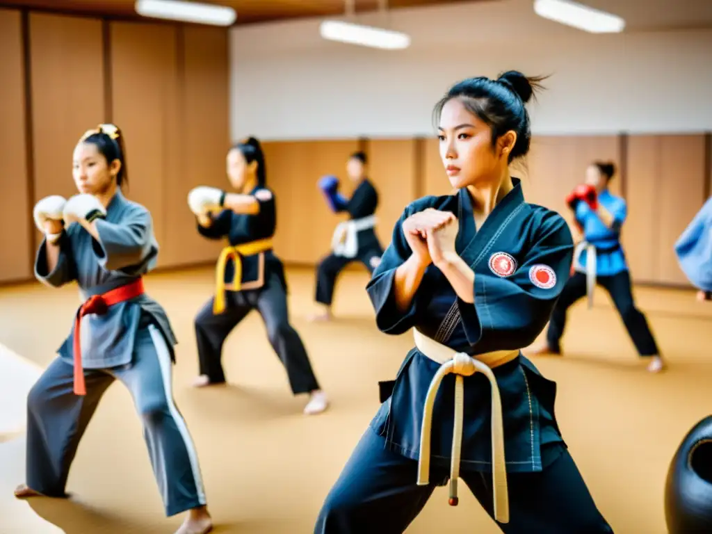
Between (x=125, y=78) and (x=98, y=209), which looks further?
(x=125, y=78)

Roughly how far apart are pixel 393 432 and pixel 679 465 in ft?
3.07

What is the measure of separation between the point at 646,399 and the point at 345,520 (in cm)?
266

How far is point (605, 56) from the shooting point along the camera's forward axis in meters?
7.47

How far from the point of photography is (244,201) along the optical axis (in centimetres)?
355

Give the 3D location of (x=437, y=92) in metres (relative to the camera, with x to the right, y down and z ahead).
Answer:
(0.83, -1.79, 8.25)

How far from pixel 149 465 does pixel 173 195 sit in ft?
19.5

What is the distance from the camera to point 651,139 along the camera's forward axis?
7422mm

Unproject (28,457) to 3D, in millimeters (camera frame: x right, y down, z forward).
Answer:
(-1063, 617, 2600)

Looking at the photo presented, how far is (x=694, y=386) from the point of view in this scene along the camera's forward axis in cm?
409

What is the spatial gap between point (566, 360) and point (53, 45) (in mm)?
5540

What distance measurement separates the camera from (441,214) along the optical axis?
1.46 m

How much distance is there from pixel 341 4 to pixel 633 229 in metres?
3.53

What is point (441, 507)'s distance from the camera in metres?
2.62

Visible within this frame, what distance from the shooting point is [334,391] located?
399 cm

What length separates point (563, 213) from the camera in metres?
7.82

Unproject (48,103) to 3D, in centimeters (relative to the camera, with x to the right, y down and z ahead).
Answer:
(-287, -152, 747)

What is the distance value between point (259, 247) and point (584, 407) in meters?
1.69

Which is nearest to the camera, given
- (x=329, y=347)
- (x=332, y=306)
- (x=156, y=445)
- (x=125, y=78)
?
(x=156, y=445)

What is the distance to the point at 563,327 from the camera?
479 centimetres

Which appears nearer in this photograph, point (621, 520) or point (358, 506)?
point (358, 506)

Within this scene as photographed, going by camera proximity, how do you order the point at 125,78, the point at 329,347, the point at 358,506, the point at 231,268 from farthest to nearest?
the point at 125,78 → the point at 329,347 → the point at 231,268 → the point at 358,506

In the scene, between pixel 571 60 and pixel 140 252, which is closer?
pixel 140 252
